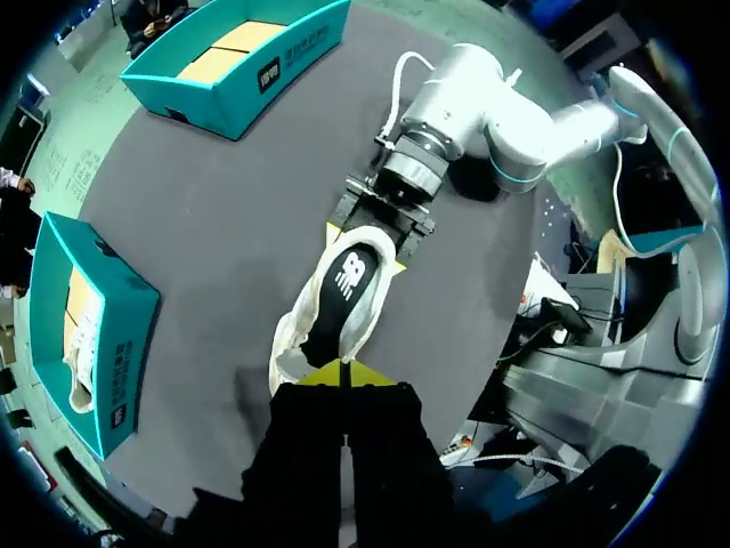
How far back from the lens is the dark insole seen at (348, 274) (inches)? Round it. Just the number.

13

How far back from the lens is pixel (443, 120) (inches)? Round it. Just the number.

9

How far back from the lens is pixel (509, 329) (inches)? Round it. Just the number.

16

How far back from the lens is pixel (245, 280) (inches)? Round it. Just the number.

13

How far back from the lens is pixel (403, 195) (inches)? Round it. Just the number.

10

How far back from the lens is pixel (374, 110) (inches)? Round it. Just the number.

15

